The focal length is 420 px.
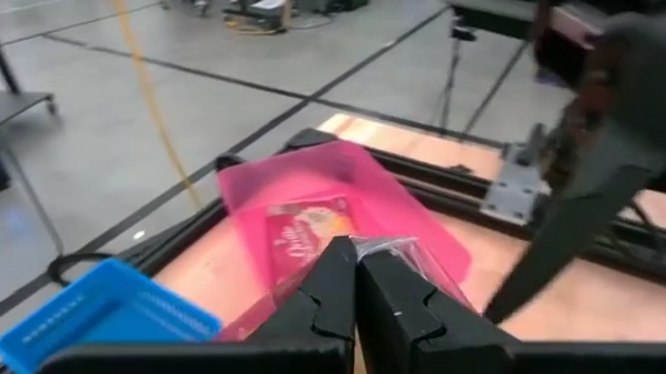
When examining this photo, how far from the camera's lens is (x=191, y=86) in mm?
2941

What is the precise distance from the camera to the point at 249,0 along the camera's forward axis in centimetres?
422.5

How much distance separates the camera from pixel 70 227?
1.72 meters

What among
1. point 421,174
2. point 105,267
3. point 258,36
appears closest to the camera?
point 105,267

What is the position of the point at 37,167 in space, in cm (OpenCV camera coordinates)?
(-157.2, -10.2, 210.4)

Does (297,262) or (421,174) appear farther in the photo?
(421,174)

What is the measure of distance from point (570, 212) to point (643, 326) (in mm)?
388

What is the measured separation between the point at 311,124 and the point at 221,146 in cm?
53.9

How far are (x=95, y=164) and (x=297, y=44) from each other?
2.14 meters

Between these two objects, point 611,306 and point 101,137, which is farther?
point 101,137

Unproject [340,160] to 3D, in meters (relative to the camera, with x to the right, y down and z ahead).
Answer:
(0.009, -0.036, 0.548)

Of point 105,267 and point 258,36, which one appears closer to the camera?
point 105,267

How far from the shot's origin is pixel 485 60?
3.23 metres

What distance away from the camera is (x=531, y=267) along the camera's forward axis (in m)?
0.11

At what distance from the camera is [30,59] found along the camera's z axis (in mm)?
3488

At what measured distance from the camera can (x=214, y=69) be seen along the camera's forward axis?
3.19 meters

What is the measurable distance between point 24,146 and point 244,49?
190.0 centimetres

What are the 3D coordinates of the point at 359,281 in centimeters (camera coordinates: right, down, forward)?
(0.6, 2.0, 8.8)

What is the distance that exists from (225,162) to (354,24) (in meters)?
3.87

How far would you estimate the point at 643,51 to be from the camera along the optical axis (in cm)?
9.7

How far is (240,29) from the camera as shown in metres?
4.03

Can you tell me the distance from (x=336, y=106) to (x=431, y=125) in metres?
0.61

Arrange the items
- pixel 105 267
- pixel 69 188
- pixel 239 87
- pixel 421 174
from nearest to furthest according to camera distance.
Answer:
pixel 105 267, pixel 421 174, pixel 69 188, pixel 239 87
